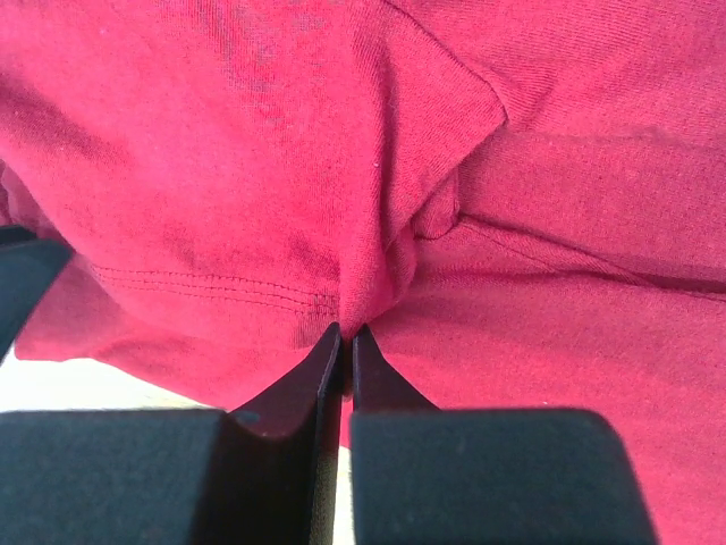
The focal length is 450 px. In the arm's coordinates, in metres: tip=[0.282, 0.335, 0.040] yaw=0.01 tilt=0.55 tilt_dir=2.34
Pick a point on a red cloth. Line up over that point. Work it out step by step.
Red cloth: at (484, 181)
Going straight down, the gripper lands at: (370, 304)
Offset right in the image: about 0.036 m
Offset up in the image: about 0.050 m
Image right, in the arm's axes = (cos(yaw), sin(yaw)) = (cos(0.01), sin(0.01)) = (1.000, 0.010)
Image up, in the arm's axes = (-sin(yaw), cos(yaw)) = (-0.010, 1.000)
Move = offset right * image right + offset up * image up = 0.036 * (1.000, 0.010) + 0.050 * (-0.010, 1.000) = (0.035, 0.050) m
New position = tip + move = (0.282, 0.335) + (0.035, 0.050) = (0.317, 0.385) m
Length of the move = sqrt(0.035^2 + 0.050^2) = 0.061 m
Lined up before moving (within 0.02 m)? 0.061 >= 0.02, so no
